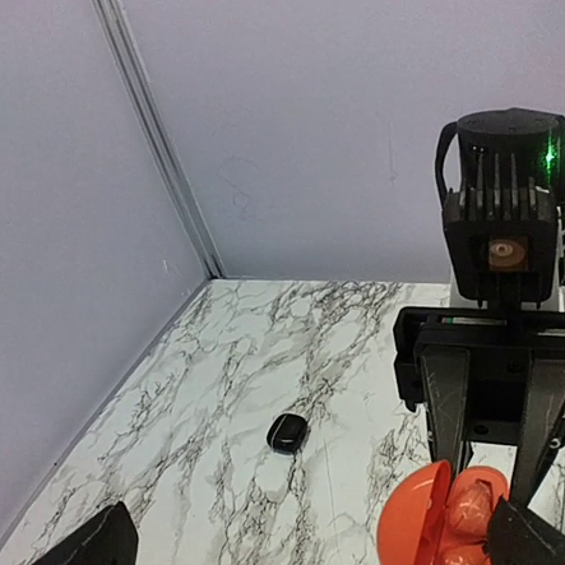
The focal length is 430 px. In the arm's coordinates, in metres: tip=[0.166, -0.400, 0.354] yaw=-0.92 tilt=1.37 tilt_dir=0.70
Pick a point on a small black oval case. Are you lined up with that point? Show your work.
Small black oval case: pixel (290, 429)
Spot straight below the gripper: below the image
Gap right in the image ~ -0.111 m
Gap up in the image ~ 0.292 m
Image right, in the arm's axes = (cos(yaw), sin(yaw)) = (cos(-0.92), sin(-0.92)) = (0.606, -0.796)
Image up, in the arm's axes = (-sin(yaw), cos(yaw)) = (0.796, 0.606)
Move = gap right * image right + gap up * image up = -0.111 * (0.606, -0.796) + 0.292 * (0.796, 0.606) = (0.165, 0.265) m
Goal = tip + move = (0.166, -0.400) + (0.165, 0.265) = (0.331, -0.135) m
Length of the move = sqrt(0.165**2 + 0.265**2) = 0.312 m
Lined up (within 0.02 m)? 0.312 >= 0.02, so no
